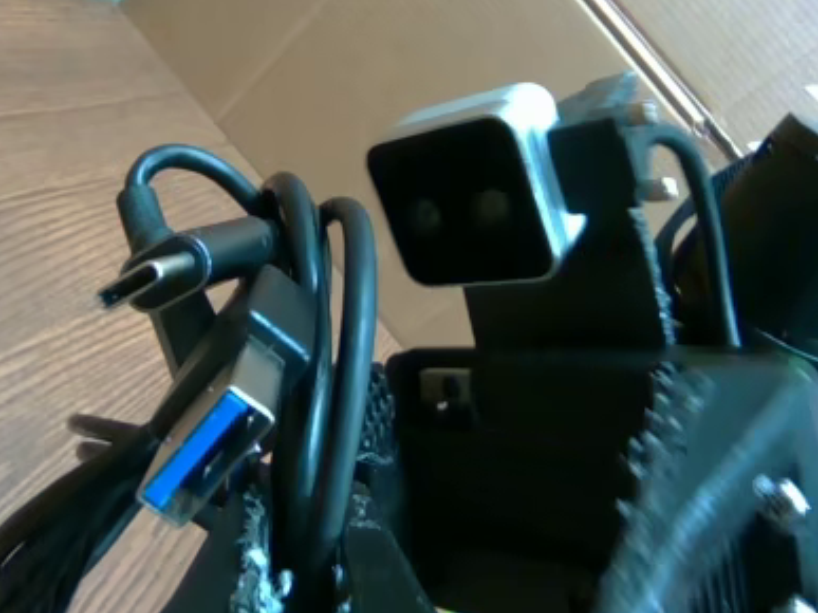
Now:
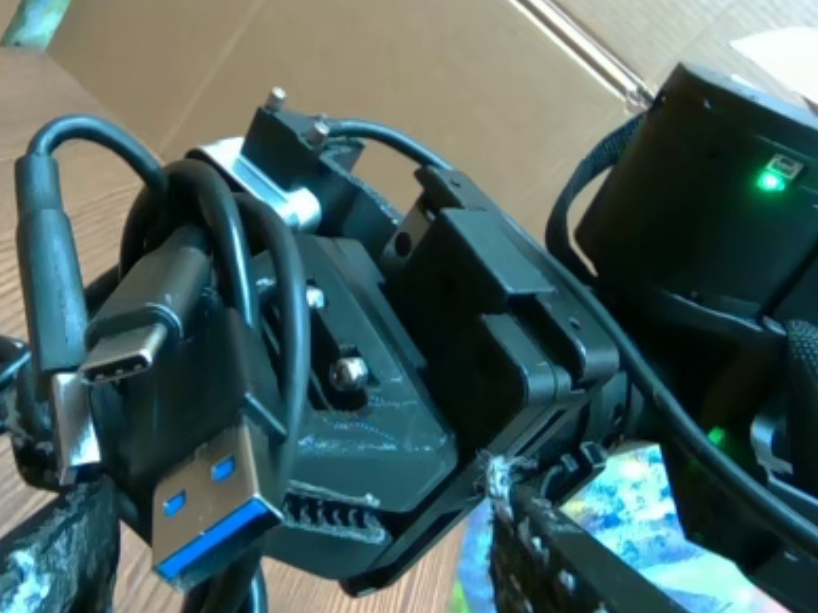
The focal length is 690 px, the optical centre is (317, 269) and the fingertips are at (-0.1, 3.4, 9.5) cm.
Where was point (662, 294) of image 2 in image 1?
[754, 332]
